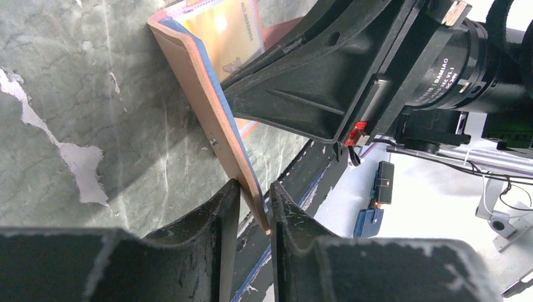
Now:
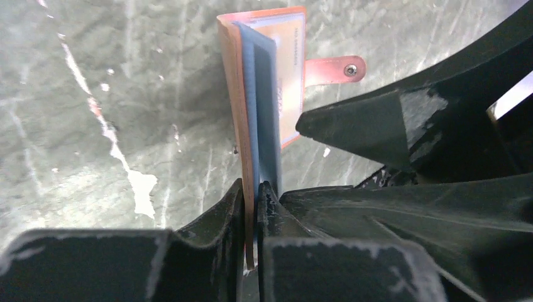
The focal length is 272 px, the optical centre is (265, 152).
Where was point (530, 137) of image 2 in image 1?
moved
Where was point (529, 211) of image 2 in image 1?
moved
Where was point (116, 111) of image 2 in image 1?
[16, 52]
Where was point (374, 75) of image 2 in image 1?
hidden
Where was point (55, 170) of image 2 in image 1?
out of view
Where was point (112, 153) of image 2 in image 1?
[24, 119]
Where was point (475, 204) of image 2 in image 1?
moved
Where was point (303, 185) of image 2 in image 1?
[268, 141]
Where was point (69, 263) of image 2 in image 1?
on the gripper
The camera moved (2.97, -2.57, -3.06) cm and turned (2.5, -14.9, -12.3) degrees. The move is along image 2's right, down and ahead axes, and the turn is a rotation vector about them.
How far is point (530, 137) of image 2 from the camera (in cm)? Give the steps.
In image 1: it moved, so can't triangulate
Estimated depth ≈ 11.0 cm
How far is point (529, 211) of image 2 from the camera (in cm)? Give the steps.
In image 1: it moved, so can't triangulate
Estimated depth ≈ 7.3 cm
